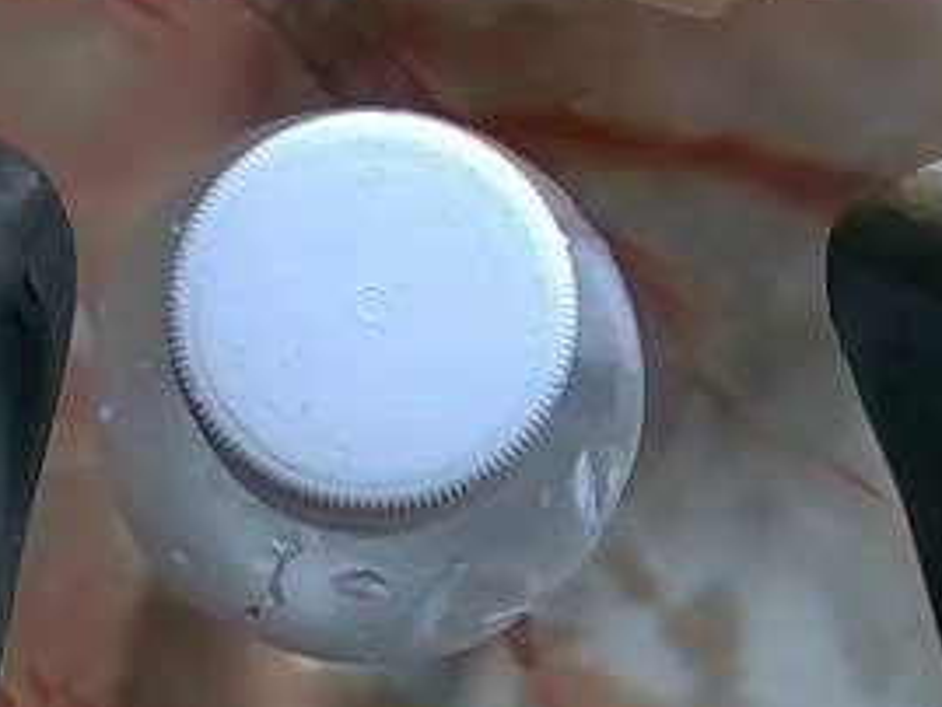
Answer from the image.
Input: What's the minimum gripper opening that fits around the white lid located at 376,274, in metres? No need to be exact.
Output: 0.03 meters
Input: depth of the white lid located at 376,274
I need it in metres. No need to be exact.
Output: 0.10 meters
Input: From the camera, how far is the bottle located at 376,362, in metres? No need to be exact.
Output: 0.10 meters
